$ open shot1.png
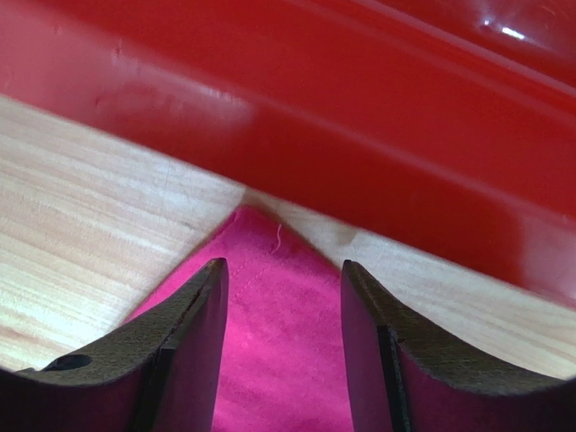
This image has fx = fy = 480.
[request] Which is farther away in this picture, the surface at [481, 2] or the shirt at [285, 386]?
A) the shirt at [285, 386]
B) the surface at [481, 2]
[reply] A) the shirt at [285, 386]
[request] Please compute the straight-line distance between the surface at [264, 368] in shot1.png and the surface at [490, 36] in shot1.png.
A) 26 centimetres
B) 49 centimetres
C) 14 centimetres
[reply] C) 14 centimetres
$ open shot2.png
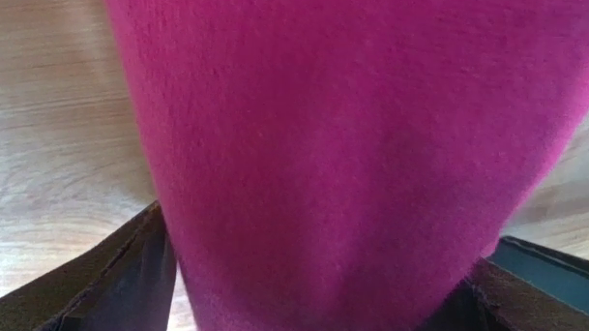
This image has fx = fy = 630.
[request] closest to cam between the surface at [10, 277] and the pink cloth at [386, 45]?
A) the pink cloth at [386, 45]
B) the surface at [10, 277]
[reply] A) the pink cloth at [386, 45]
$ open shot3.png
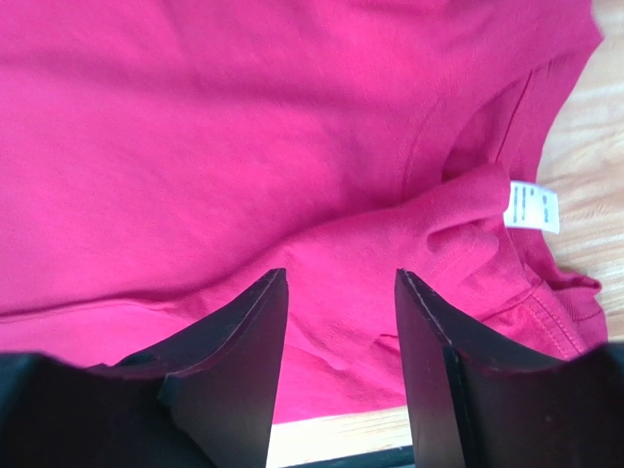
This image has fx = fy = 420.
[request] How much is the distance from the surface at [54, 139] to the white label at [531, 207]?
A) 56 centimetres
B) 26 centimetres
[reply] B) 26 centimetres
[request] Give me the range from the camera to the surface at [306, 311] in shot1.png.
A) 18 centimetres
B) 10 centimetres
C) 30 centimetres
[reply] A) 18 centimetres
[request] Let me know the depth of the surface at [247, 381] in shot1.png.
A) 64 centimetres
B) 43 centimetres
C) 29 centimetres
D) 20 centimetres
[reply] D) 20 centimetres
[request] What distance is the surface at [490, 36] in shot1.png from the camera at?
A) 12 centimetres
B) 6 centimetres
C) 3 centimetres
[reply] A) 12 centimetres
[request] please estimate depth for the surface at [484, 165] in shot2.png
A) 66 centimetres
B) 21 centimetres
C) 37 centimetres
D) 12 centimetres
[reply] D) 12 centimetres
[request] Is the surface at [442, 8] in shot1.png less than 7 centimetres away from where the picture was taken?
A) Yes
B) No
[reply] B) No
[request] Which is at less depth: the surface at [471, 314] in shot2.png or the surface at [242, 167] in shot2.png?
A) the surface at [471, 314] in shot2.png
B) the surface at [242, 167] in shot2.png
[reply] A) the surface at [471, 314] in shot2.png
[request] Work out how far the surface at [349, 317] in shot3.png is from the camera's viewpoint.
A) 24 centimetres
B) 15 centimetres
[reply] A) 24 centimetres
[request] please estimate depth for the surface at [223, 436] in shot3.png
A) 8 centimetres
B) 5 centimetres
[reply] A) 8 centimetres
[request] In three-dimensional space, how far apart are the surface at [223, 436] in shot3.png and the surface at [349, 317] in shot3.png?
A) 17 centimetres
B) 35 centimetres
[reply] A) 17 centimetres
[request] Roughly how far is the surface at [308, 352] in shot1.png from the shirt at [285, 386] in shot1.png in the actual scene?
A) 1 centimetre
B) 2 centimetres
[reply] B) 2 centimetres
